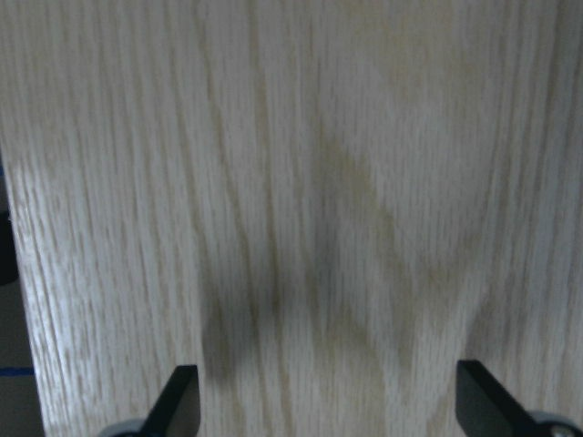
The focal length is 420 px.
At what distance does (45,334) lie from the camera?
6.39 inches

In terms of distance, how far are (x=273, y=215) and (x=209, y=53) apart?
6.0cm

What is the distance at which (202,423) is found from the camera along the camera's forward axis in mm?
168

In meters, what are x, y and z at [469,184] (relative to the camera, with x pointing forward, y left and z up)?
(0.153, -0.064, 0.013)

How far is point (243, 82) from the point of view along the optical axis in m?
0.147

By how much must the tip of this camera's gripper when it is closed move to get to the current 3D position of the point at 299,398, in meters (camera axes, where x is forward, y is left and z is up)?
(0.006, 0.010, -0.012)

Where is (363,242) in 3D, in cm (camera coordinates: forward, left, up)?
(15.6, -2.6, -0.8)

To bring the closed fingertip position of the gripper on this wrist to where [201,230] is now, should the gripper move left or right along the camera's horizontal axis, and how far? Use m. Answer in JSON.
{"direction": "left", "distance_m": 0.046}

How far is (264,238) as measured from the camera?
0.511 feet

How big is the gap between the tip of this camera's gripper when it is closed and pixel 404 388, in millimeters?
34

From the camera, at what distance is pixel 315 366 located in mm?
164

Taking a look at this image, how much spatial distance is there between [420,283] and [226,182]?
81 millimetres

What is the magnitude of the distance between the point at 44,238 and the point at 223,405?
3.68 inches

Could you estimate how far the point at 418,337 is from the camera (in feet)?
0.534

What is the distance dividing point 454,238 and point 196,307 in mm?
100

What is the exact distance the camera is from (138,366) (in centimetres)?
16.4

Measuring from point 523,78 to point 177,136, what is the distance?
12.3 cm

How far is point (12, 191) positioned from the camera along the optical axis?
15.3cm

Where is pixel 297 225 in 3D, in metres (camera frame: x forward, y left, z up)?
(0.155, -0.002, -0.002)

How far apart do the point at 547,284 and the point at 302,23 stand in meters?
0.131

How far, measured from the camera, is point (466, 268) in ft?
0.519
